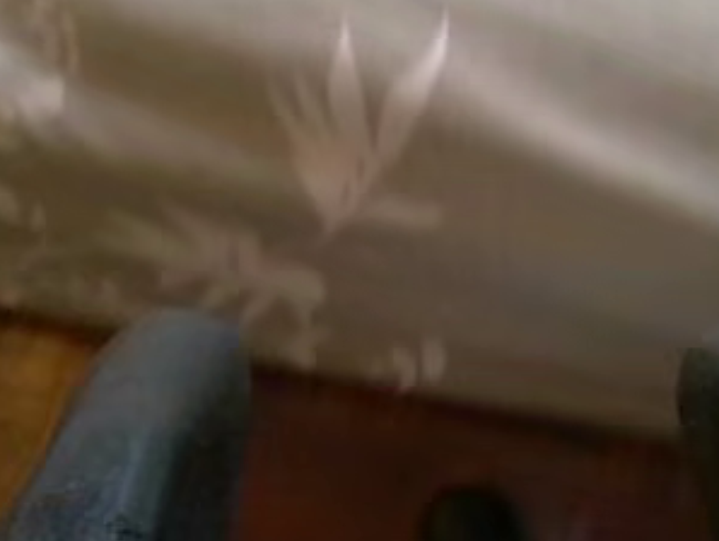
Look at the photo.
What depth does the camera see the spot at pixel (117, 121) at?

I'd estimate 275 mm.

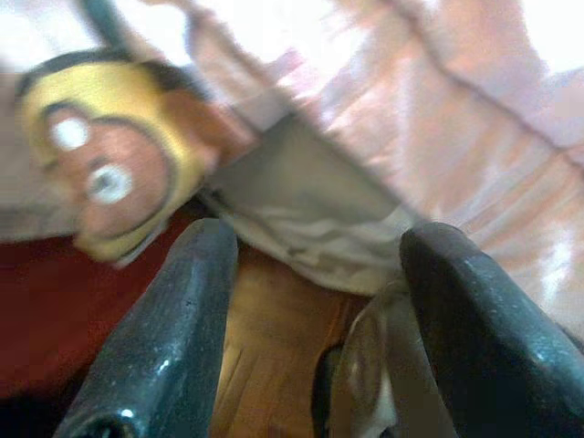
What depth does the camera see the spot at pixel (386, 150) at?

I'd estimate 146 mm.

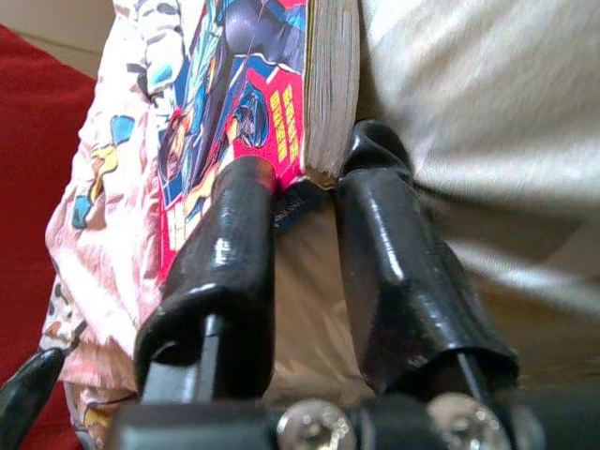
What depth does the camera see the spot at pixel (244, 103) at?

I'd estimate 130 mm.

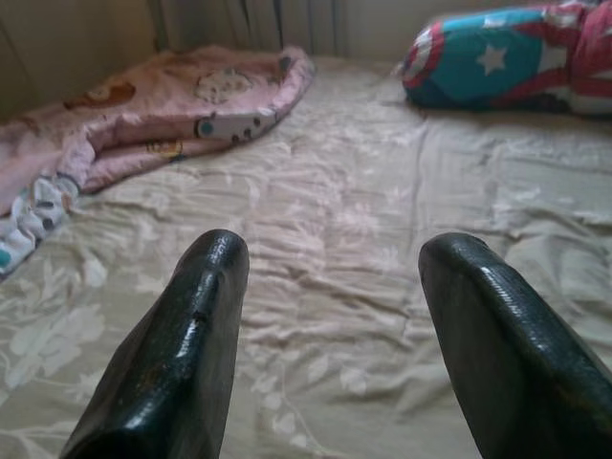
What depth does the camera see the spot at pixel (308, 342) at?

I'd estimate 456 mm.

